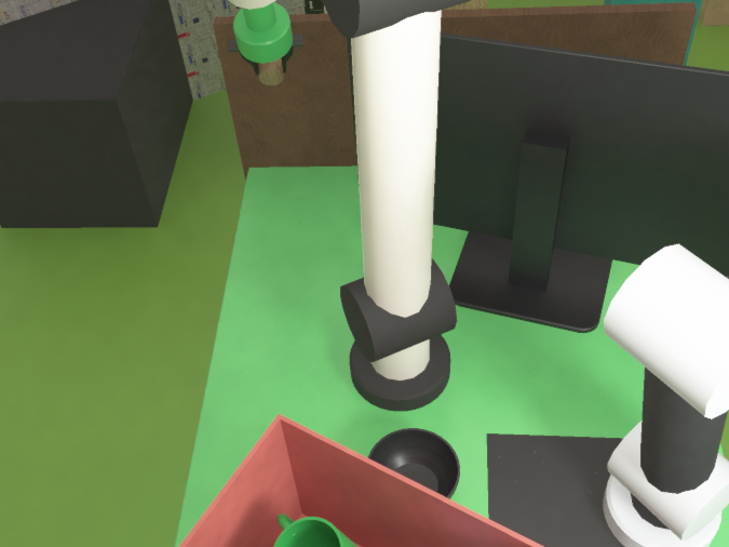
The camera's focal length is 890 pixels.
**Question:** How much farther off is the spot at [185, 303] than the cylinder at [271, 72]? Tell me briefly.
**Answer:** 1.17 m behind.

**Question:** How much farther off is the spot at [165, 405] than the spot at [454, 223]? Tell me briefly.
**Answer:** 0.94 m behind.

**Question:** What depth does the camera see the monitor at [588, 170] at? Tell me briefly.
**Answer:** Depth: 1.15 m.

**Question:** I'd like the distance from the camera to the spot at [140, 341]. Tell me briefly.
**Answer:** Close to 2.38 m.

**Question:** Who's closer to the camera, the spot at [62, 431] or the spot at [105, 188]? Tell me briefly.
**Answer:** That's the spot at [62, 431].

